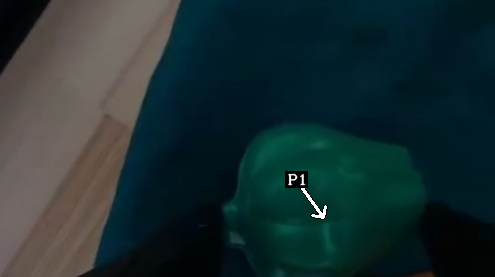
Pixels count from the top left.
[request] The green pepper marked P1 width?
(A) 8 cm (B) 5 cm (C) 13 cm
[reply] (B) 5 cm
